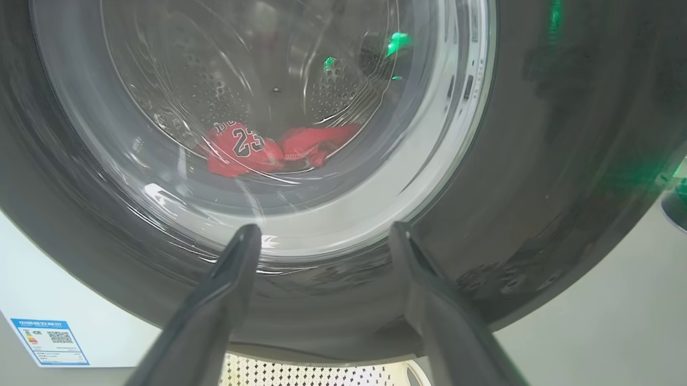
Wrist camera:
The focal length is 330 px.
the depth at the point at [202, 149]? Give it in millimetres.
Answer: 373 millimeters.
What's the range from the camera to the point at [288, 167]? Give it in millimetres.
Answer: 399 millimeters.
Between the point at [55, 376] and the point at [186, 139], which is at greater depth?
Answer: The point at [55, 376].
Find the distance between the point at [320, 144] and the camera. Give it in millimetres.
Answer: 398 millimeters.
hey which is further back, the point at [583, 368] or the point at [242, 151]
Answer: The point at [583, 368].
